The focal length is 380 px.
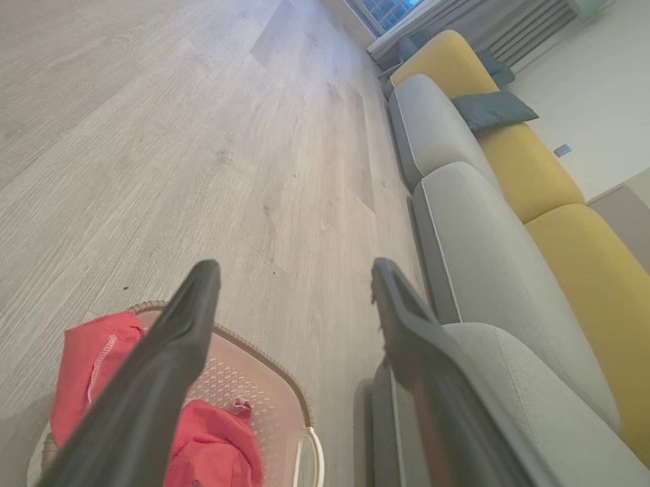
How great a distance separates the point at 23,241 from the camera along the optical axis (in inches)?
19.99

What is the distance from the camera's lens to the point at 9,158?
0.547 metres

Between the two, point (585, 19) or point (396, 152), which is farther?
point (585, 19)

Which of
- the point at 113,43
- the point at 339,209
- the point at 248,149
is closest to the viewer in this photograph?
the point at 113,43

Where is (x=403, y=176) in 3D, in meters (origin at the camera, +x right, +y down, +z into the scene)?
(0.449, -0.388, 2.198)

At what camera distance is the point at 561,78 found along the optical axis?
3101 mm

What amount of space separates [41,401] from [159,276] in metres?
0.255

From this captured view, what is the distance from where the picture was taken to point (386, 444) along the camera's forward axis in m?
0.749

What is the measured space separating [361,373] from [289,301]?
0.260 metres

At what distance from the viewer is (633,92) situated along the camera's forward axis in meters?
2.543

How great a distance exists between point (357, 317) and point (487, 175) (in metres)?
1.419

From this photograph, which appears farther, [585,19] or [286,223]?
[585,19]

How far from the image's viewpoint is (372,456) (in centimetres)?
82.3

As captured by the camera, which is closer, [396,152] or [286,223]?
[286,223]

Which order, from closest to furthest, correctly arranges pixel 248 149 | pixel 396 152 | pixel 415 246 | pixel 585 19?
1. pixel 248 149
2. pixel 415 246
3. pixel 396 152
4. pixel 585 19

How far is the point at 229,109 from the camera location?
3.677ft

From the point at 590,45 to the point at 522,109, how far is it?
3.658ft

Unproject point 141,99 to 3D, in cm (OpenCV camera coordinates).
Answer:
(-42.8, -33.4, 83.9)

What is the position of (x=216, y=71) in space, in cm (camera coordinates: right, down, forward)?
(-35.2, -55.5, 117.8)

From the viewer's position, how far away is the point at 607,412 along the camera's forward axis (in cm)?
113.7

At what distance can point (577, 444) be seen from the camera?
627 millimetres

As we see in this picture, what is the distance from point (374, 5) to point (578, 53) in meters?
1.883

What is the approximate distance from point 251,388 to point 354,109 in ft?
6.315
